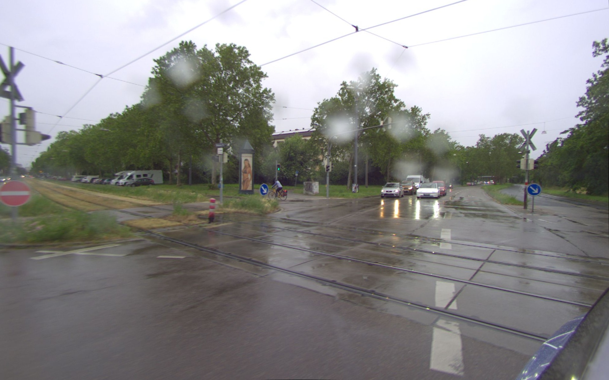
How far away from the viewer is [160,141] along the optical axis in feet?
119

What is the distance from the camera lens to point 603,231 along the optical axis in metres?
9.30

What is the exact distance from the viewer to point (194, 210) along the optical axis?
44.5 feet

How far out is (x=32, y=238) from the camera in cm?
708

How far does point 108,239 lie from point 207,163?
5150 cm

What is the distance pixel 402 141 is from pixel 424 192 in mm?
20733

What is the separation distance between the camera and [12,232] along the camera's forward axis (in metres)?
6.82

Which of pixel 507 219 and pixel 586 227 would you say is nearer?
pixel 586 227

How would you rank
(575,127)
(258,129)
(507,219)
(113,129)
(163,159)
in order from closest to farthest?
1. (507,219)
2. (258,129)
3. (575,127)
4. (113,129)
5. (163,159)

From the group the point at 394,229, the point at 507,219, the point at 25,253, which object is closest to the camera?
the point at 25,253

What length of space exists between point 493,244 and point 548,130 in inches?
1830

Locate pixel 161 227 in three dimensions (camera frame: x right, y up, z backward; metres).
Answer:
(-4.06, -1.17, -9.23)

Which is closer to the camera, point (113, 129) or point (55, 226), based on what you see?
point (55, 226)

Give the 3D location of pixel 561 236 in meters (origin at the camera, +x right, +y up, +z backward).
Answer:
(6.90, -1.28, -8.32)

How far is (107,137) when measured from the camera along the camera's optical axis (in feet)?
186

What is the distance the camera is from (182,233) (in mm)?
8312

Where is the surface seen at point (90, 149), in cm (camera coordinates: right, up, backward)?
(-4433, 746, -6644)

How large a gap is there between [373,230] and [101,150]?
71.3m

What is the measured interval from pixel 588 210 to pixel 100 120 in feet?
305

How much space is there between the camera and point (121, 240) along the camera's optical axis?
7835 mm

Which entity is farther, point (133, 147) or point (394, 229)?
point (133, 147)

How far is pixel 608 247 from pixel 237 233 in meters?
8.82

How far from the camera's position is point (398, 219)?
11518 mm
